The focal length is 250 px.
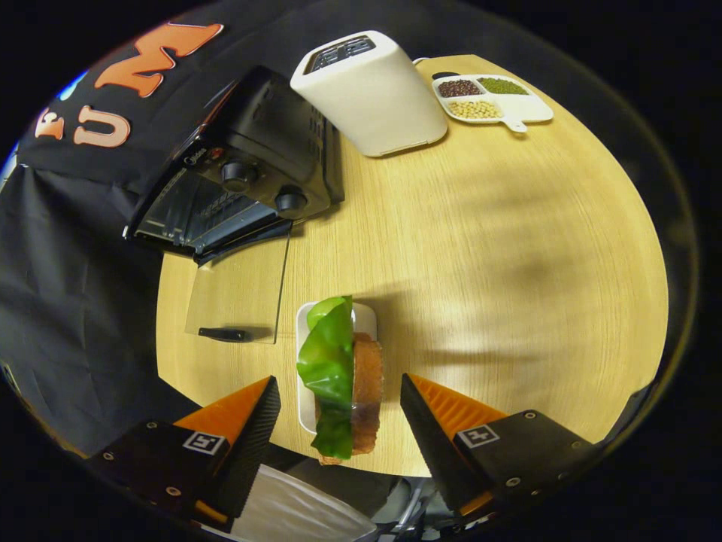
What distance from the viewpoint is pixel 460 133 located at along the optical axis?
259 mm

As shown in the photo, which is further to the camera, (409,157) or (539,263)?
(409,157)

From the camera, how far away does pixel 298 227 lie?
341 mm

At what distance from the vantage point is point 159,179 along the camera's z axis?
0.182m

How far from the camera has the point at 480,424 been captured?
0.076m

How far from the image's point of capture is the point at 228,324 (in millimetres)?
358

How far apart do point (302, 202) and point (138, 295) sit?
898 millimetres

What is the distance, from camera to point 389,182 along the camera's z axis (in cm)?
29.1

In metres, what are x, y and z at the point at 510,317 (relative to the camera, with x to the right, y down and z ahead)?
(0.136, 0.045, 0.190)

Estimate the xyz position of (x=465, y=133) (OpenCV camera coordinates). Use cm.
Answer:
(14.3, -20.7, 25.6)

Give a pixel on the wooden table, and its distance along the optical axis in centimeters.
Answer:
(485,248), 21.9 centimeters

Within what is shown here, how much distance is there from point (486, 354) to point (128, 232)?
52.4cm

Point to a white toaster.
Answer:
(371, 95)

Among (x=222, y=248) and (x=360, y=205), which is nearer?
(x=360, y=205)

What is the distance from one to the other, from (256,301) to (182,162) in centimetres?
24.8

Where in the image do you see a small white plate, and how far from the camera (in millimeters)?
(363,320), 218 millimeters

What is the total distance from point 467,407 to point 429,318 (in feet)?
0.438

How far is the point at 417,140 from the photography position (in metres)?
0.258

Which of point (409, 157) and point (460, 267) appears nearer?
point (460, 267)

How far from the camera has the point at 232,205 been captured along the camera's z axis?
37.4 centimetres

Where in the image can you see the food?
(348, 376)

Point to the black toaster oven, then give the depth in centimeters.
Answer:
(252,173), 19.8 centimeters
